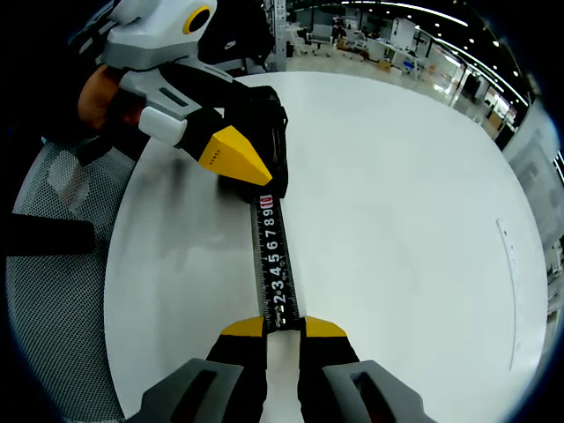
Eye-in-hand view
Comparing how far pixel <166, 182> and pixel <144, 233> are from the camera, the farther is pixel <166, 182>.
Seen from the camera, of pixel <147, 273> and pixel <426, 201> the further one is pixel <426, 201>.
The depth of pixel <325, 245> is 15 cm.
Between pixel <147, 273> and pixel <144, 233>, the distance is 5 cm.
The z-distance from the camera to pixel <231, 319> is 13 cm.
